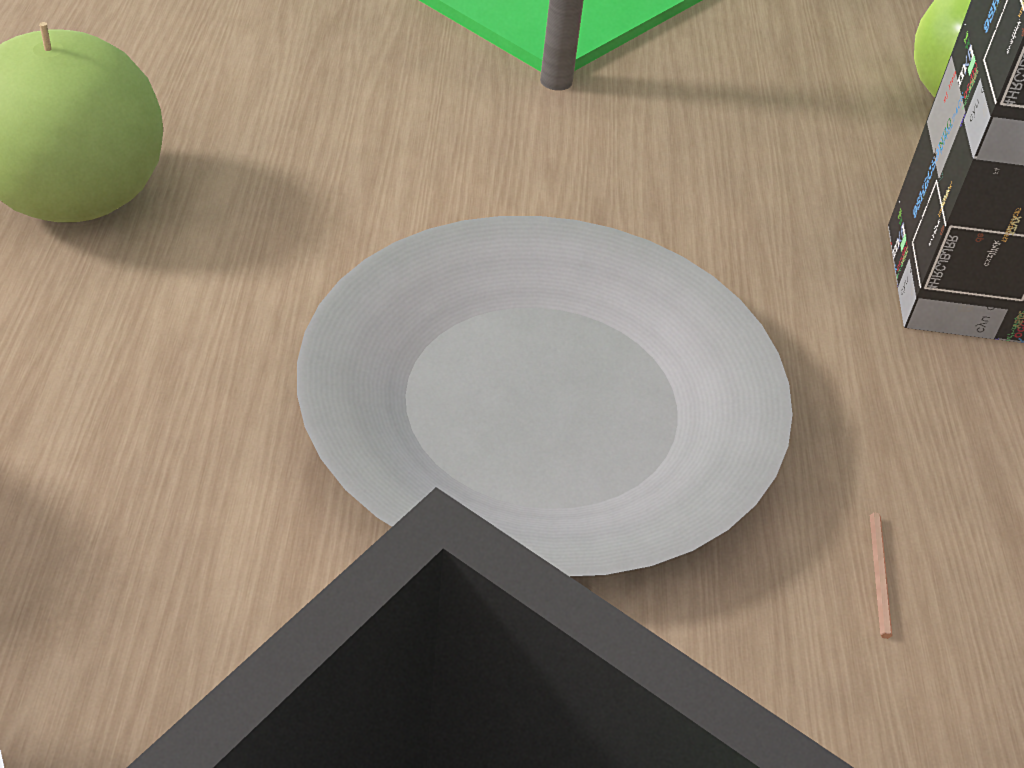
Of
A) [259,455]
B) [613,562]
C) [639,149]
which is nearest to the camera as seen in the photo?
[613,562]

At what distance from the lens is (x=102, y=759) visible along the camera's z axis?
36.0 cm

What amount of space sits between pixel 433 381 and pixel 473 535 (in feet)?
0.834

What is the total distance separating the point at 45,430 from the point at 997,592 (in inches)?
12.34

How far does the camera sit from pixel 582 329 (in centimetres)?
48.6

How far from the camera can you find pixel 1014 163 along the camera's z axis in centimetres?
44.9

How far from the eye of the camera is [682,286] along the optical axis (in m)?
0.491

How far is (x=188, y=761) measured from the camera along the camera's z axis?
18.0 centimetres

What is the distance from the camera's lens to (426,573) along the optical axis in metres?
0.208

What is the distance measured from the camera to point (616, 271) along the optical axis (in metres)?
0.497

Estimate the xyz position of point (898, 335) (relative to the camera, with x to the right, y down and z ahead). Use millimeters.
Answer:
(147, -18, 504)

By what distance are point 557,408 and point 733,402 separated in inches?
2.38

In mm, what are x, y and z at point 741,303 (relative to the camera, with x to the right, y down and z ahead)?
(83, -29, 483)

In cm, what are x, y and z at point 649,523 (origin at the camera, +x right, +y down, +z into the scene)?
(4.3, 4.4, 41.6)

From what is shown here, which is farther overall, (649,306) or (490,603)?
(649,306)

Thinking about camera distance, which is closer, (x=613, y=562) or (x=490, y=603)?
(x=490, y=603)

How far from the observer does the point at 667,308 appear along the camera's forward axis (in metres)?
0.487

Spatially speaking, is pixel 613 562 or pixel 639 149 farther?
pixel 639 149

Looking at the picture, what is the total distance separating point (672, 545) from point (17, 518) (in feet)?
0.666

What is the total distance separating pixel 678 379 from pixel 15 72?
0.257 meters

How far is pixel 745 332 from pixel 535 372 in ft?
0.251

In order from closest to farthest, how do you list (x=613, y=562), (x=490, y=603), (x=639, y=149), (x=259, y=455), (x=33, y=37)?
(x=490, y=603)
(x=613, y=562)
(x=259, y=455)
(x=33, y=37)
(x=639, y=149)

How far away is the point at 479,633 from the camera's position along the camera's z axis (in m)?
0.216
